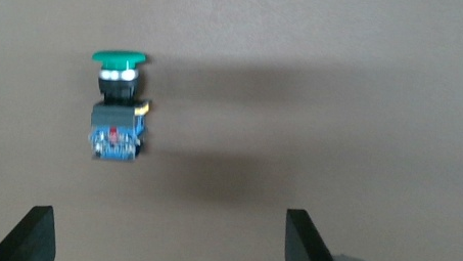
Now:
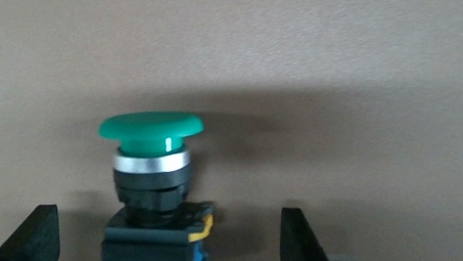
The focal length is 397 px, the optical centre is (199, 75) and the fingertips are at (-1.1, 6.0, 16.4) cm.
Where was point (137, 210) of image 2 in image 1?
[110, 98]
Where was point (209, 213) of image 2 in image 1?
[147, 103]
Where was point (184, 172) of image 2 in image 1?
[134, 81]
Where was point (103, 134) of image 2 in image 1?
[93, 58]
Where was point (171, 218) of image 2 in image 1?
[127, 102]
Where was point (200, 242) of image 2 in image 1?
[141, 116]
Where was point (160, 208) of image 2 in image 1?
[121, 97]
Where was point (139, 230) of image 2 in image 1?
[110, 106]
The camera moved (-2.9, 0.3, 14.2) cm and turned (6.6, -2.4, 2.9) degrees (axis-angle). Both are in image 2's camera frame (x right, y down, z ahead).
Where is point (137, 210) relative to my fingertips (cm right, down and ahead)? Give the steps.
Match in image 1: (110, 98)
Lens distortion: small
Without the rotation = (110, 98) rotated by (-6.6, 2.4, -2.9) degrees = (129, 148)
Disparity in y = 148 - 210 = -62 px
Pixels from centre = 148 - 75 = 73 px
Depth = (focal length * move down - pixels from centre * move ahead) / disparity = (397 * 0.3 - 73 * 14.2) / (-62) = (119.1 - 1036.6) / (-62) = -917.5 / (-62) = 14.8 cm
Right of the camera = (x - centre x) * depth / focal length = (137 - 199) * 14.8 / 397 = -2.3 cm
Down from the camera = (y - centre y) * depth / focal length = (210 - 75) * 14.8 / 397 = 5.0 cm
Offset = (right, down, depth) - fingertips = (-2.3, 5.0, 14.8) - (-1.1, 6.0, 16.4) = (-1.2, -1.0, -1.6) cm
Would the fingertips close on that exact spot? maybe
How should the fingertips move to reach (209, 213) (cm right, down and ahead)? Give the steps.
Match in image 1: (147, 103)
Lens distortion: small
Without the rotation = (147, 103) rotated by (-6.6, 2.4, -2.9) degrees = (166, 152)
Disparity in y = 152 - 213 = -61 px
Pixels from centre = 152 - 75 = 77 px
Depth = (focal length * move down - pixels from centre * move ahead) / disparity = (397 * 0.3 - 77 * 14.2) / (-61) = (119.1 - 1093.4) / (-61) = -974.3 / (-61) = 16.0 cm
Right of the camera = (x - centre x) * depth / focal length = (209 - 199) * 16.0 / 397 = 0.4 cm
Down from the camera = (y - centre y) * depth / focal length = (213 - 75) * 16.0 / 397 = 5.6 cm
Offset = (right, down, depth) - fingertips = (0.4, 5.6, 16.0) - (-1.1, 6.0, 16.4) = (1.5, -0.4, -0.4) cm
Would the fingertips close on that exact spot? yes
